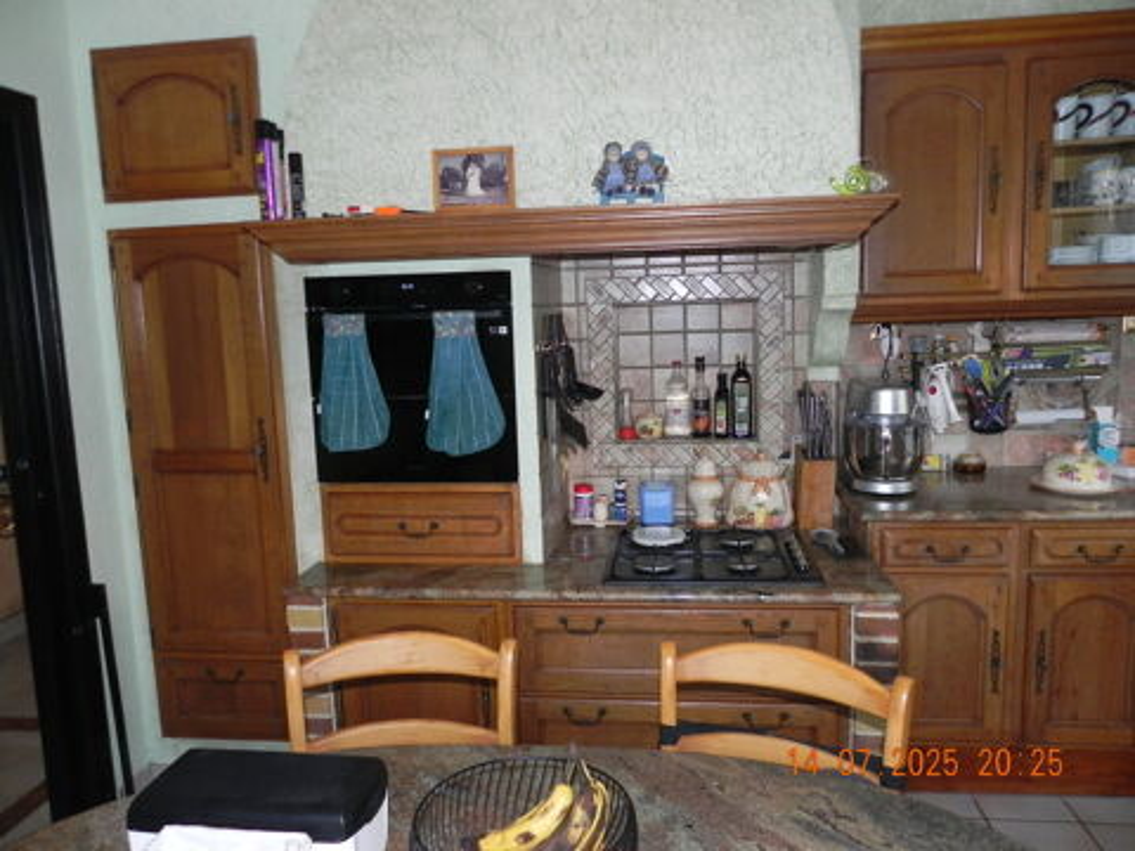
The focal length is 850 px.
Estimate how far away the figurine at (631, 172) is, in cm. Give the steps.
Edges: (595, 174), (669, 174)
True span ≈ 20.2 cm
Span in the image = 669 - 595 = 74 px
Depth = focal length × true span / span in the image = 850 × 20.2 / 74 = 232.0 cm
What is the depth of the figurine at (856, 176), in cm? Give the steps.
Edges: (830, 183), (888, 179)
True span ≈ 14.9 cm
Span in the image = √((888 - 830)² + (183 - 179)²) = 58 px
Depth = focal length × true span / span in the image = 850 × 14.9 / 58 = 218.4 cm
